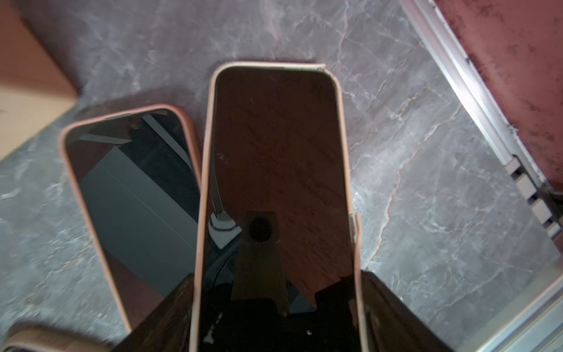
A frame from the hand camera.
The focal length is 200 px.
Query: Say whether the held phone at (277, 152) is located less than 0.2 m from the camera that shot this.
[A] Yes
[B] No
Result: [A] Yes
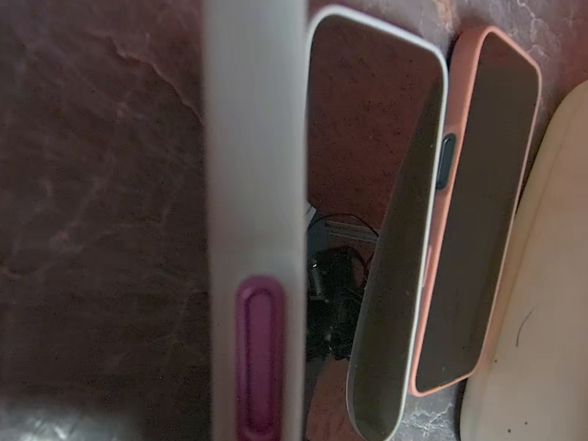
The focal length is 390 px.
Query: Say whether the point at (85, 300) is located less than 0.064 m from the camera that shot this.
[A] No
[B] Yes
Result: [A] No
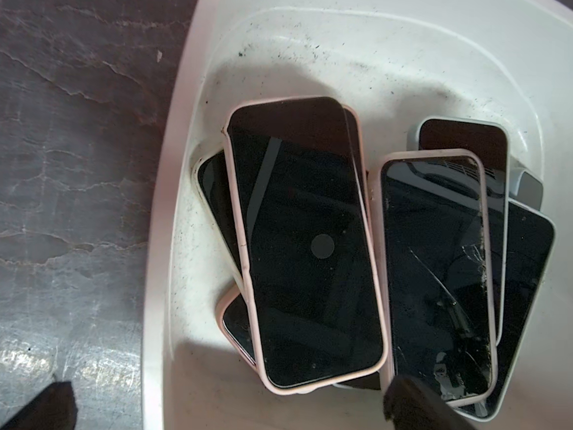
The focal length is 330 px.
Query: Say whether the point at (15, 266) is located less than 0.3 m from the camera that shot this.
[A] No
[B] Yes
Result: [B] Yes
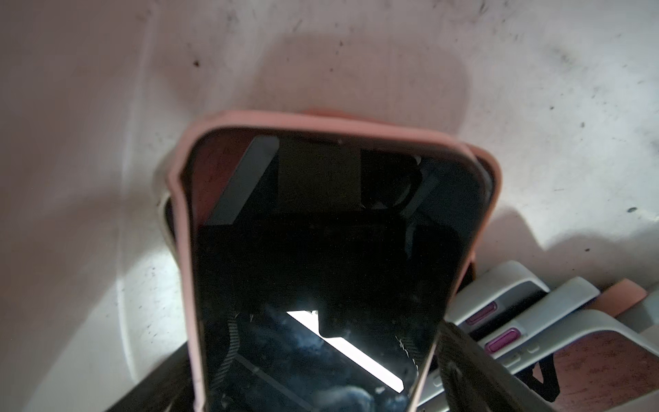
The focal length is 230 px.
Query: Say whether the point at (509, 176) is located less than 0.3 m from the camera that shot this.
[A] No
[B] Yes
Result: [B] Yes
